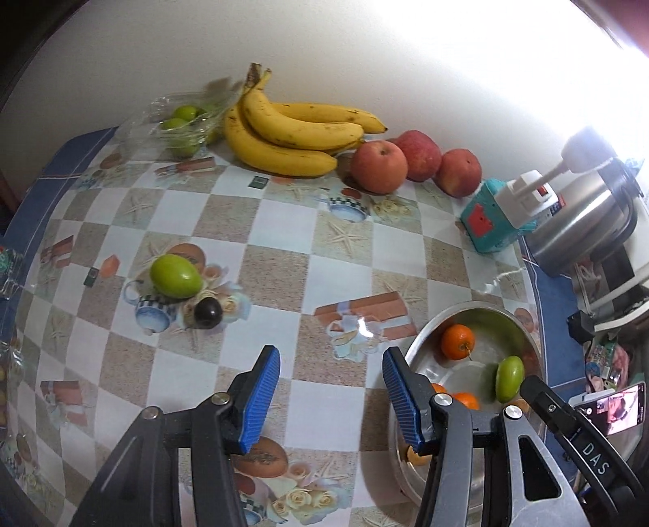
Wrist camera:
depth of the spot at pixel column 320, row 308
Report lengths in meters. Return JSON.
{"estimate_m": 0.233}
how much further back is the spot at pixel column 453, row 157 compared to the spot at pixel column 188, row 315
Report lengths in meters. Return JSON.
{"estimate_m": 0.099}
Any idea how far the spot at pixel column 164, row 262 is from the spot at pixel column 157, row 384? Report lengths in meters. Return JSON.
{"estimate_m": 0.112}
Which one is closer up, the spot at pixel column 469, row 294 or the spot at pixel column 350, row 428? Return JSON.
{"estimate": "spot at pixel column 350, row 428"}
